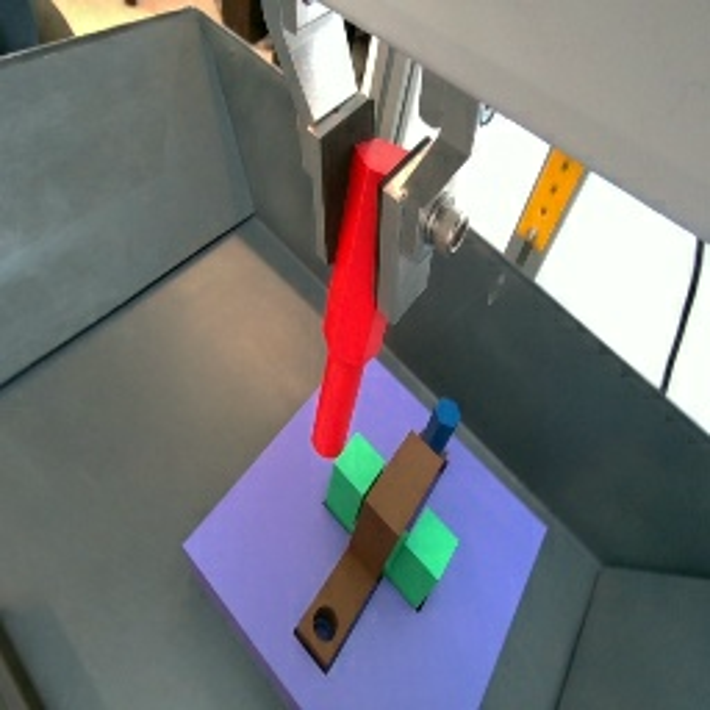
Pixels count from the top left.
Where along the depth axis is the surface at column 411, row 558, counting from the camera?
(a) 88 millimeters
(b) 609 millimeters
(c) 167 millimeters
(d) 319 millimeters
(d)
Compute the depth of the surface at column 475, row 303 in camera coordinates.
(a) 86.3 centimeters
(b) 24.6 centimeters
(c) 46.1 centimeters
(c)
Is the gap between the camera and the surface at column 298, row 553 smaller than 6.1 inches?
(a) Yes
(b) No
(b)
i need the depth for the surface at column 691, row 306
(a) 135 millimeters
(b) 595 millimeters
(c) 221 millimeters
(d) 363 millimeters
(d)
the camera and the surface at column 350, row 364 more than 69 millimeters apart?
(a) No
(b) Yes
(b)
